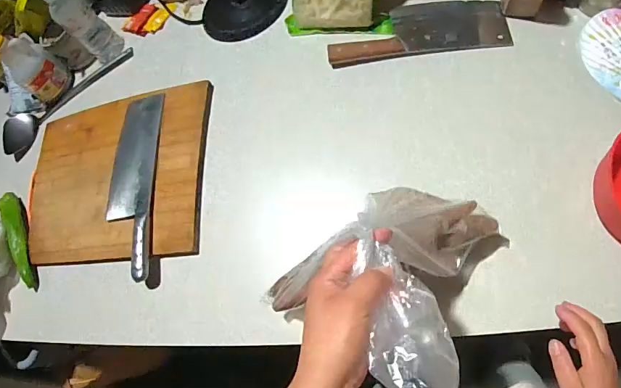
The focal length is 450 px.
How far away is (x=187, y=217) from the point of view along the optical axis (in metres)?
0.651

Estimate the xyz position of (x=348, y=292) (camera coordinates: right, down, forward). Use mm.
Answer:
(27, 71, 316)

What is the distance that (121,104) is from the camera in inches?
29.58

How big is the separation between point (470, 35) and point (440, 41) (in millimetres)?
51

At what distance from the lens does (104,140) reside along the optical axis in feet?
2.399

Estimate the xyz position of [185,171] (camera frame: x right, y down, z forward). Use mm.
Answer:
(-193, -38, 665)

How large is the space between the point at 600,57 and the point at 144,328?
842 millimetres

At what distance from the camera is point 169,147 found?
0.687 m

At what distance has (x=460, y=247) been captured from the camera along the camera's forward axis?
50.1 centimetres

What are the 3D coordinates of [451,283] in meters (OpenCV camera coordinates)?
(0.186, 0.118, 0.560)

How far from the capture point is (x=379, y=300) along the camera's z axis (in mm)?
317

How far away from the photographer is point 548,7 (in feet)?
2.054

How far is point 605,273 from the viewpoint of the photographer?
0.507 meters

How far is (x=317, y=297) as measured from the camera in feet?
1.065
